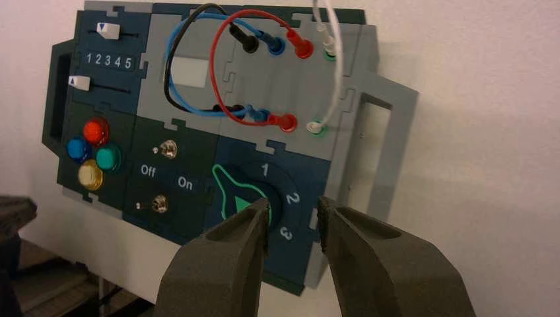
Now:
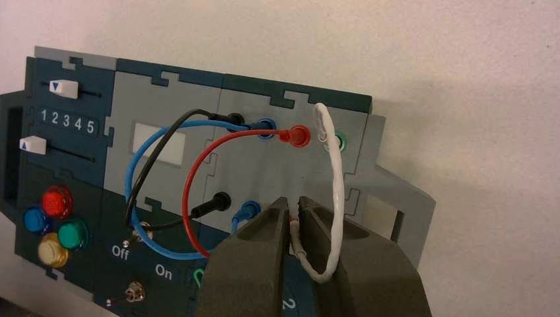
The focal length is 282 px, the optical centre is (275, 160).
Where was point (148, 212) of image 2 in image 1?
[174, 131]
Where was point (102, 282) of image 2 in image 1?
[131, 200]
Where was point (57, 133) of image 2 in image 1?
[99, 72]
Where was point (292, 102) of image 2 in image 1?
[299, 21]
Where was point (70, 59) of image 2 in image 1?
[114, 8]
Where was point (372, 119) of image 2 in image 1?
[365, 29]
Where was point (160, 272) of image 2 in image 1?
[182, 184]
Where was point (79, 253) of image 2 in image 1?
[112, 174]
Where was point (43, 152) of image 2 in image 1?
[87, 88]
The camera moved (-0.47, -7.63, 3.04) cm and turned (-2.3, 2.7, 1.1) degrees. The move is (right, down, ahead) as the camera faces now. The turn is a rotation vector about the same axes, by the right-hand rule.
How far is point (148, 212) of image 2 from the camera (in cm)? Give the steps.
In image 1: (174, 131)
Lens distortion: small
With the camera's turn undone = (174, 131) rotated by (2.3, -2.7, -1.1) degrees = (158, 121)
Disparity in y = 121 - 212 = -91 px
Pixels from centre = 121 - 160 = -39 px
Depth = (focal length * move down - pixels from centre * move ahead) / disparity = (282 * (-7.63) - (-39) * 3.04) / (-91) = (-2151.66 - (-118.56)) / (-91) = -2033.1 / (-91) = 22.3 cm
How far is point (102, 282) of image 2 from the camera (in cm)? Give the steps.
In image 1: (131, 200)
Lens distortion: small
With the camera's turn undone = (131, 200) rotated by (2.3, -2.7, -1.1) degrees = (115, 192)
Disparity in y = 192 - 282 = -90 px
Pixels from centre = 192 - 160 = 32 px
Depth = (focal length * move down - pixels from centre * move ahead) / disparity = (282 * (-7.63) - 32 * 3.04) / (-90) = (-2151.66 - 97.28) / (-90) = -2248.94 / (-90) = 25.0 cm
